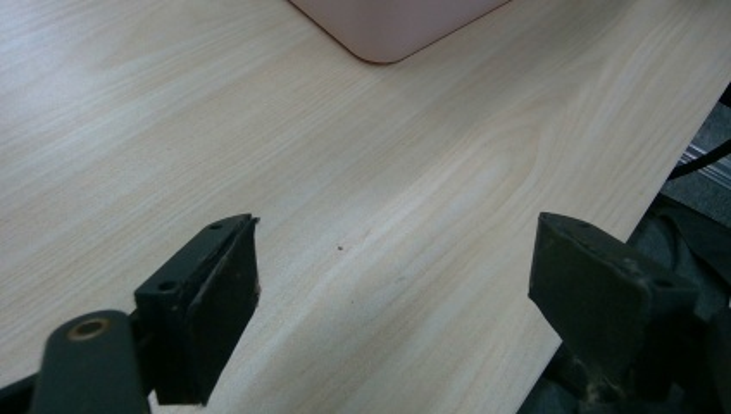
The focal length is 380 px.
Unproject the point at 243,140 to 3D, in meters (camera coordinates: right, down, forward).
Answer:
(-0.057, -0.031, 0.174)

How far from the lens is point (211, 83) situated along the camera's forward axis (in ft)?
0.627

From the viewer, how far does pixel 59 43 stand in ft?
0.648

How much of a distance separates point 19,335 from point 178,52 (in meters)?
0.148

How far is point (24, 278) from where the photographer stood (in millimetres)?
135

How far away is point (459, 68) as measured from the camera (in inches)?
8.30

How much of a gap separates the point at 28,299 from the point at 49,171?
0.057 metres

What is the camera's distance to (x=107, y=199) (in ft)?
0.505

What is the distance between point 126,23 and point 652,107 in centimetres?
29.8

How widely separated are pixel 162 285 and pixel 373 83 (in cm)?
16.0

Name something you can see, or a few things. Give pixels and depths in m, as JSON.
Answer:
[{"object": "pink box", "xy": [392, 26], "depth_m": 0.184}]

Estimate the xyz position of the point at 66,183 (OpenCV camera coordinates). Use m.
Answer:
(-0.126, -0.010, 0.156)

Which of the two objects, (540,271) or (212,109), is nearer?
(540,271)

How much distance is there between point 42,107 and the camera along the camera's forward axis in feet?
0.575

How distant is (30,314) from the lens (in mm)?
129

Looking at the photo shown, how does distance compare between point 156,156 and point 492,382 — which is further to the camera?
point 156,156

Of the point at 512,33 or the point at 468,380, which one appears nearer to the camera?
the point at 468,380

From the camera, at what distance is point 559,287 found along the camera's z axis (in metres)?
0.085
